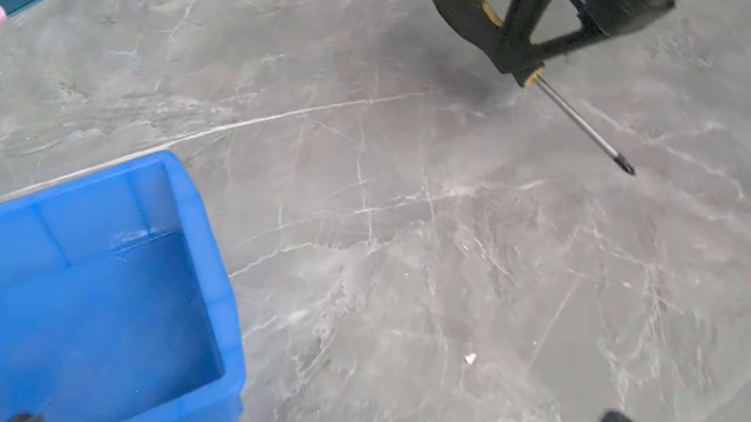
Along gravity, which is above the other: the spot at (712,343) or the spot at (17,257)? the spot at (17,257)
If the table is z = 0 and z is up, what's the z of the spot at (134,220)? 2.5cm
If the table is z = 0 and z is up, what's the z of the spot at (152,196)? 3.9cm
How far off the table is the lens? 27.4cm
